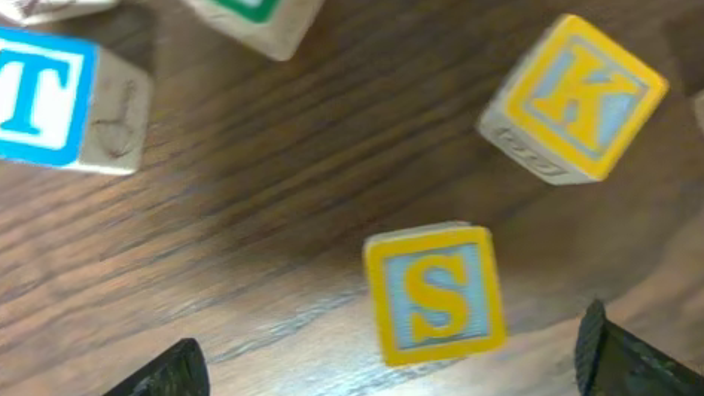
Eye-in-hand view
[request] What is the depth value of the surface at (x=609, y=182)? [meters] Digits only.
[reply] 0.141
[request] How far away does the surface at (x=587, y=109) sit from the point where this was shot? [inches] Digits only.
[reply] 4.4
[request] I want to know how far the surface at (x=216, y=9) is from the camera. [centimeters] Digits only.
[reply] 12.3
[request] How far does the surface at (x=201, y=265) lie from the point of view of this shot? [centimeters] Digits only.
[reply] 14.6
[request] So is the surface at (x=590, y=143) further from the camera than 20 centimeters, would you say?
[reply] Nope.
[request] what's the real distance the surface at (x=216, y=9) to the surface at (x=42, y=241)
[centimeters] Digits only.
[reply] 8.7
